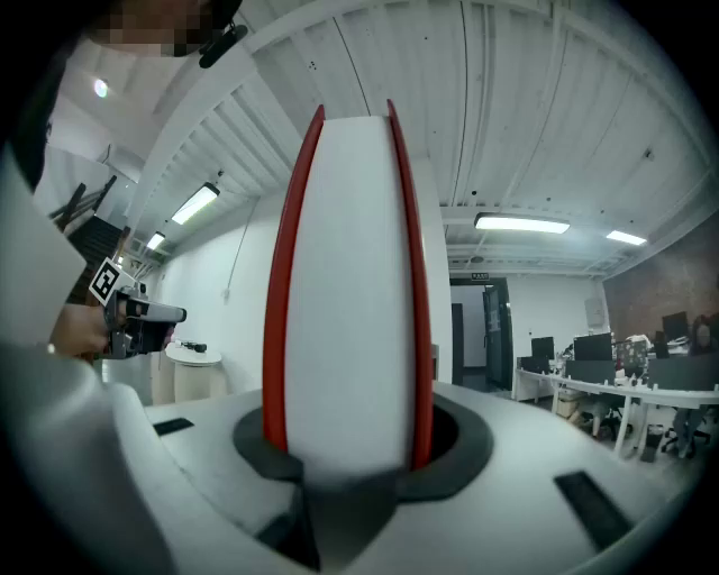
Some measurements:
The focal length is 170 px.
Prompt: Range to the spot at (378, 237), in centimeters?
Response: Roughly 7 centimeters.

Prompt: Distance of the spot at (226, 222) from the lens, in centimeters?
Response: That's 198 centimeters.

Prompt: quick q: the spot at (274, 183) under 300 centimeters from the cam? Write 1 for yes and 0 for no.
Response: 1

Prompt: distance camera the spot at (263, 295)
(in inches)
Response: About 53 inches from the camera.

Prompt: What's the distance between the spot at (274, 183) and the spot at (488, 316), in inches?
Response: About 185 inches, straight-line.

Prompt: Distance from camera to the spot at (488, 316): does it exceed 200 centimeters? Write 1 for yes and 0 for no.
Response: 1

